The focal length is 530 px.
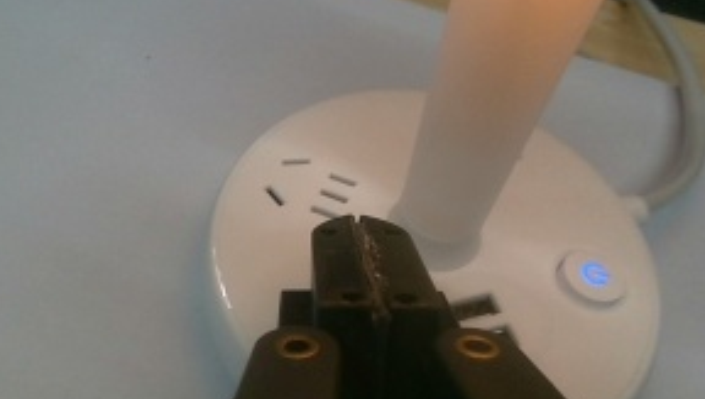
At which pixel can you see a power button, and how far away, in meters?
(591, 272), 0.136 meters

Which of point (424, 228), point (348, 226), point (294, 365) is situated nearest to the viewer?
point (294, 365)

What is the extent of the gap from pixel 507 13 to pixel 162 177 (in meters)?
0.13

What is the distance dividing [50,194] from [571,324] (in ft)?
0.52

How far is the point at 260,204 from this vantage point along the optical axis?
139 millimetres

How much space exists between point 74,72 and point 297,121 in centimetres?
10.7

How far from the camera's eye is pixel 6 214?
0.16 m

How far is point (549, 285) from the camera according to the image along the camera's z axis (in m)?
0.13

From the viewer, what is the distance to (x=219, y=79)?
0.21 meters

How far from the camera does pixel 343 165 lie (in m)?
0.15

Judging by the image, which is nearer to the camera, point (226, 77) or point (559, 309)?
point (559, 309)

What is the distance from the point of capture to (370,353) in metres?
0.08

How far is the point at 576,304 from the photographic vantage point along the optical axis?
131 mm

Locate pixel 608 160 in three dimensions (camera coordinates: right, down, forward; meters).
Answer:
(0.095, -0.014, 0.209)

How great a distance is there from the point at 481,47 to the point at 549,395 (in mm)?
54

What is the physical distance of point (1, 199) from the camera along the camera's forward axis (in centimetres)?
16.3

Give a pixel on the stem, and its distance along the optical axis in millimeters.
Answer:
[505,77], 92 millimeters

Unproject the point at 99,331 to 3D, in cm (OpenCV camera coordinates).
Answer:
(-7.1, 3.7, 14.0)

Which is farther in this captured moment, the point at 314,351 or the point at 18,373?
the point at 18,373
